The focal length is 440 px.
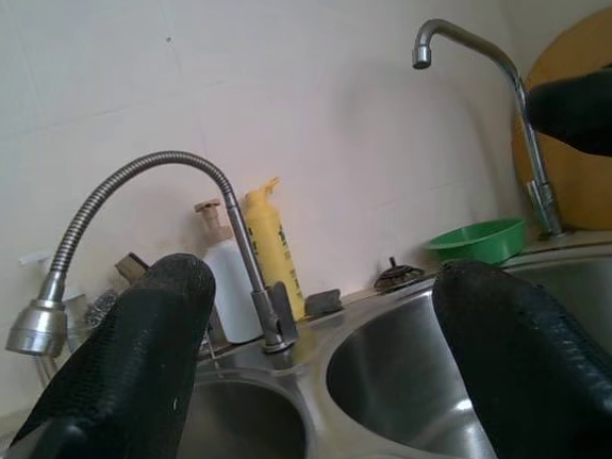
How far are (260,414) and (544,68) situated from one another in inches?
26.38

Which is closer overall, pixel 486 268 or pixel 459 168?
pixel 486 268

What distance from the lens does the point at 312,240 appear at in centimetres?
65.1

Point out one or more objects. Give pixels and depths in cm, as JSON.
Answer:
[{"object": "curved faucet", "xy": [138, 166], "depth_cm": 43.3}]

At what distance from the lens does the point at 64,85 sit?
0.563 metres

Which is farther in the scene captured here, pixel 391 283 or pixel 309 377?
pixel 391 283

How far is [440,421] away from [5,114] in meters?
0.663

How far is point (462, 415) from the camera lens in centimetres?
52.6

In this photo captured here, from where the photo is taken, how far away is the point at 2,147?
542 millimetres

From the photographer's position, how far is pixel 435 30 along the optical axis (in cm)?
60.2

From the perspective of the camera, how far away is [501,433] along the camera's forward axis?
2.99 inches

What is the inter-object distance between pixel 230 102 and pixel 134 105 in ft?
0.432

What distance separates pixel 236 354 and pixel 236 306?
6.3cm

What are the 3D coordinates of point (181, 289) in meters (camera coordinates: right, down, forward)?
(-0.023, 0.011, 0.080)

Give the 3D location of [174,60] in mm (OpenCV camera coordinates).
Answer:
(-187, -239, 604)

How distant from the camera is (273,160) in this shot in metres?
0.632

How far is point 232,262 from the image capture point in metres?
0.548
